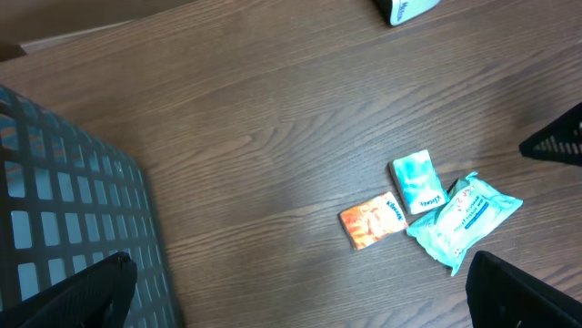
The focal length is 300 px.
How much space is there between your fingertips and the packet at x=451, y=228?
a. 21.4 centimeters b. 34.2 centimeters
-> b. 34.2 centimeters
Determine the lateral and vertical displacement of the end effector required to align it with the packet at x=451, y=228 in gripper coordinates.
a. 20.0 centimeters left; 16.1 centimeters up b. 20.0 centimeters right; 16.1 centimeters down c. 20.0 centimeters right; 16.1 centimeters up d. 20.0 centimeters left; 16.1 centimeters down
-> b. 20.0 centimeters right; 16.1 centimeters down
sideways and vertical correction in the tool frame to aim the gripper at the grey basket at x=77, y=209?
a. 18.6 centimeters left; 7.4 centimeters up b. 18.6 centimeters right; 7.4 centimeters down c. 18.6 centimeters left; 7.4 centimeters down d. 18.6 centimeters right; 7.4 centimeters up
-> c. 18.6 centimeters left; 7.4 centimeters down
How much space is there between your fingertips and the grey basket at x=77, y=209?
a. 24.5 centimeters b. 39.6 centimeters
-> a. 24.5 centimeters
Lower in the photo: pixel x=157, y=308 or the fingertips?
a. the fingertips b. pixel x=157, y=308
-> b. pixel x=157, y=308
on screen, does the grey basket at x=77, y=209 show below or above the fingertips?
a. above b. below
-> a. above
